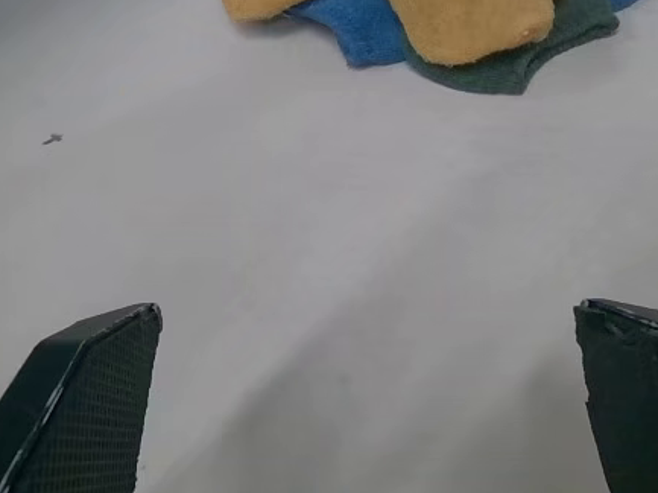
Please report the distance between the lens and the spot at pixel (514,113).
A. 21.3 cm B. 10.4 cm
A
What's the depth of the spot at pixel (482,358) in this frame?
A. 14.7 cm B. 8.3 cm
A
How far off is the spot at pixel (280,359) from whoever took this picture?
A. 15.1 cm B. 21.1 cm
A
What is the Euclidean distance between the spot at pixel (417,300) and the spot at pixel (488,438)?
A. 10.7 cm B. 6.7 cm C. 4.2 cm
C
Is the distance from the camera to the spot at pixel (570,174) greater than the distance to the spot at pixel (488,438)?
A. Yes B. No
A
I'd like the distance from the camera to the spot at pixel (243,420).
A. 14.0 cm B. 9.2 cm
A
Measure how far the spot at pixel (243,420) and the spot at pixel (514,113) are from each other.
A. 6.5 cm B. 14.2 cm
B
